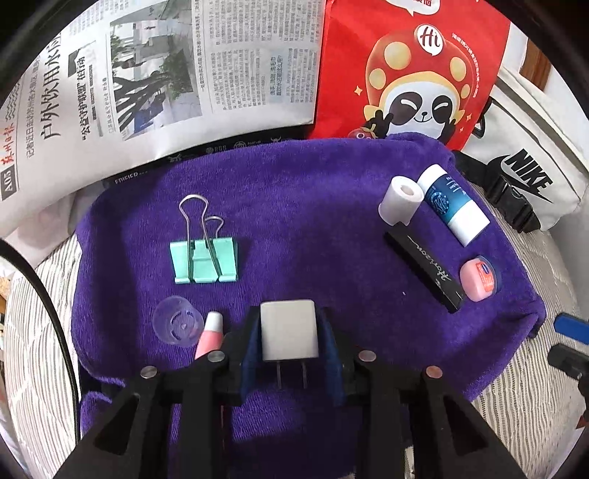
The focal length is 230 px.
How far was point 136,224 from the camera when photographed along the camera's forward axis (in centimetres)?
14.3

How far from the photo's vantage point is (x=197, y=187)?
15.5 cm

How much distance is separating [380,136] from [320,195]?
0.312 feet

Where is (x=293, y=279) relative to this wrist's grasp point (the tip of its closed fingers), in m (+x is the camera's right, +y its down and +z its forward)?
(0.002, -0.020, 0.009)

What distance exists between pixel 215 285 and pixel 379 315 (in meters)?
0.104

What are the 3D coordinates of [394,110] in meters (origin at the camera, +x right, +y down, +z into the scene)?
(0.097, -0.135, 0.163)

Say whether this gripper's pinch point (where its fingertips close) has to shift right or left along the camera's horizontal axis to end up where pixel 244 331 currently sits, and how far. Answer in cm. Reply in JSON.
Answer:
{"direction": "left", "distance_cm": 2.0}

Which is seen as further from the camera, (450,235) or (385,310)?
(450,235)

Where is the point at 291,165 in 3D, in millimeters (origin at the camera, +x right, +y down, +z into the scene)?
(1, -71, 170)

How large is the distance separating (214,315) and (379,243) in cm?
12.2

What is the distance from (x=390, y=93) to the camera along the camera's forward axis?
0.148 metres

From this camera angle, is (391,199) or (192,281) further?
(391,199)

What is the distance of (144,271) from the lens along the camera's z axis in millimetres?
134

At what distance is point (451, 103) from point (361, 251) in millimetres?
204

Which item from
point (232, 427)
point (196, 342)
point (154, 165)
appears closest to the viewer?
point (232, 427)

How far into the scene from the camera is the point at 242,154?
15.7cm

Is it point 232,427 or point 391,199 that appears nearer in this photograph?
point 232,427

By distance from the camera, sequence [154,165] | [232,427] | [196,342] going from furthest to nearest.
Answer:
1. [154,165]
2. [196,342]
3. [232,427]

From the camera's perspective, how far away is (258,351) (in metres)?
0.094

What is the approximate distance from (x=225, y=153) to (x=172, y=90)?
0.066 meters

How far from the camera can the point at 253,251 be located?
148mm

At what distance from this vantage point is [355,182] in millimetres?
186

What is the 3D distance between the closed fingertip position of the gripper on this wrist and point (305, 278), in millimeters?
25

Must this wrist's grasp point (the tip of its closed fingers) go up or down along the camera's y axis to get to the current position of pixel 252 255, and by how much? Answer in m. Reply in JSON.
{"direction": "up", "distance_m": 0.034}

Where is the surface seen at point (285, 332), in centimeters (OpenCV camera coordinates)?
(-0.2, 3.5, 10.0)

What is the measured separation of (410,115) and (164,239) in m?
0.245

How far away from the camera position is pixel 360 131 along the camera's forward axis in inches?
7.17
